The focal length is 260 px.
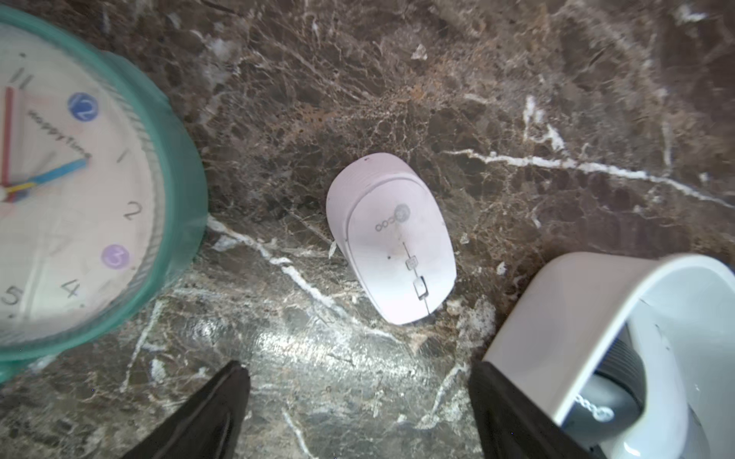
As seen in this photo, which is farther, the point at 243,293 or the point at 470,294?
the point at 470,294

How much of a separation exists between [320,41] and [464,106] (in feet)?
0.313

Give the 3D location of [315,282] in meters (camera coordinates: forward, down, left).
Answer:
(0.160, 0.031, 0.027)

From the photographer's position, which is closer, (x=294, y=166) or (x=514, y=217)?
(x=294, y=166)

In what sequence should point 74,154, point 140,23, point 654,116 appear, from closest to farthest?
1. point 74,154
2. point 140,23
3. point 654,116

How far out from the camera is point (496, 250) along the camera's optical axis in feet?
0.598

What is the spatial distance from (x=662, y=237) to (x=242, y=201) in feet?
1.061

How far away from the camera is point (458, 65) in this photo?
0.162 metres

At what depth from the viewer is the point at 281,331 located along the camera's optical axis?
15.9cm

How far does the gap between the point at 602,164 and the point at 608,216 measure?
0.125ft

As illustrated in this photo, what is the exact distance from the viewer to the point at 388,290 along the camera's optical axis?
0.471ft

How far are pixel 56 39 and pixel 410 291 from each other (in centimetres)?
17.8

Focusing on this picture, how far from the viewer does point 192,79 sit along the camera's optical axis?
13.5 cm

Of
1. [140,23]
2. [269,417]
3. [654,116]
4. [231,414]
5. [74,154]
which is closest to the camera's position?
[231,414]

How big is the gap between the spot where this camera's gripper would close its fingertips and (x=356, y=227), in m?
0.062

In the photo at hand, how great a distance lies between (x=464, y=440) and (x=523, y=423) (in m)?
0.171

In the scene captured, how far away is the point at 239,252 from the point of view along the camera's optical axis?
0.489ft

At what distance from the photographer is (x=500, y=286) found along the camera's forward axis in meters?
0.186

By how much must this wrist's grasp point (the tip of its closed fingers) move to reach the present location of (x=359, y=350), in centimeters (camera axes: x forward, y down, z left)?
(7.5, 2.5, 0.0)

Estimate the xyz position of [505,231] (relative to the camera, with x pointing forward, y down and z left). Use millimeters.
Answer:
(182, 2, -104)

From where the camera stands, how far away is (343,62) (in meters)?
0.149

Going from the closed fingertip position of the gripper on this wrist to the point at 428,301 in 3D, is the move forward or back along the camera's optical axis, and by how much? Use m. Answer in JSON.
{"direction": "forward", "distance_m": 0.062}

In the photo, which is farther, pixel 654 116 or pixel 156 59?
pixel 654 116

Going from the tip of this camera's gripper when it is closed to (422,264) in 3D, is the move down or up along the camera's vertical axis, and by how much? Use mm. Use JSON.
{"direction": "up", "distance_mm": 32}

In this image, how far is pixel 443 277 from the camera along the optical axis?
15.4 cm

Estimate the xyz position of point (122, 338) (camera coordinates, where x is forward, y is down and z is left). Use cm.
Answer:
(14.2, 5.7, 13.1)

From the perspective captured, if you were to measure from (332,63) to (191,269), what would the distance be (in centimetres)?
13.6
